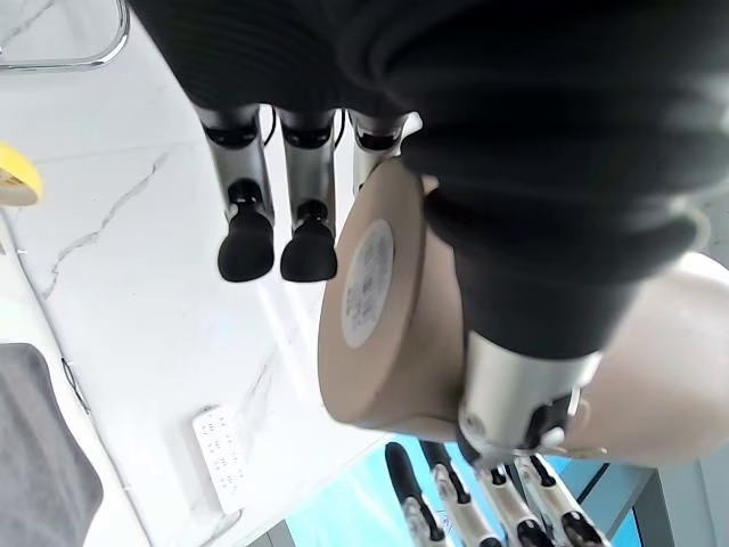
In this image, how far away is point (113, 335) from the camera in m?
0.673

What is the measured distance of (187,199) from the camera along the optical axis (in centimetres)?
76.5

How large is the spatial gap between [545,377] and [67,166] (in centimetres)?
88.0

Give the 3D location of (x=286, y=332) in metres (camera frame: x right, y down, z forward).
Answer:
(-0.198, 0.094, 0.850)

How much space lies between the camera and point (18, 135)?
2.062ft

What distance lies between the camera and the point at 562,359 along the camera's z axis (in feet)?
0.230

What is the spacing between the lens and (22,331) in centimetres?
50.2

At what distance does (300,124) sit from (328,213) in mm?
36

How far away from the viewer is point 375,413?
100mm

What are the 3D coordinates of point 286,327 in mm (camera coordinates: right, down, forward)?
(-199, 83, 851)

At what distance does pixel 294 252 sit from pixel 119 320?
720mm

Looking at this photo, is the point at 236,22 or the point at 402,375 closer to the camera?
the point at 236,22

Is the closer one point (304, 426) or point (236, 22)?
point (236, 22)

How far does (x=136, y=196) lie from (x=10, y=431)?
0.533m

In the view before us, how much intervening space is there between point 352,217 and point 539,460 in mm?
129

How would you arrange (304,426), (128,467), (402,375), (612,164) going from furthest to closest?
1. (304,426)
2. (128,467)
3. (402,375)
4. (612,164)

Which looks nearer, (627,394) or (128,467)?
(627,394)

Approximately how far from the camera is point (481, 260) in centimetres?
6.2

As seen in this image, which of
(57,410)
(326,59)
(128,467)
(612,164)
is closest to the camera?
(612,164)

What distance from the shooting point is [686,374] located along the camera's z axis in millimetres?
108

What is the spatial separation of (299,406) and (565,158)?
87.5cm

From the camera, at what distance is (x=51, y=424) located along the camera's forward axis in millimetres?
423

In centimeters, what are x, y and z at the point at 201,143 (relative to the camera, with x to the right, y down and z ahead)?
(-37.4, -33.7, 79.0)
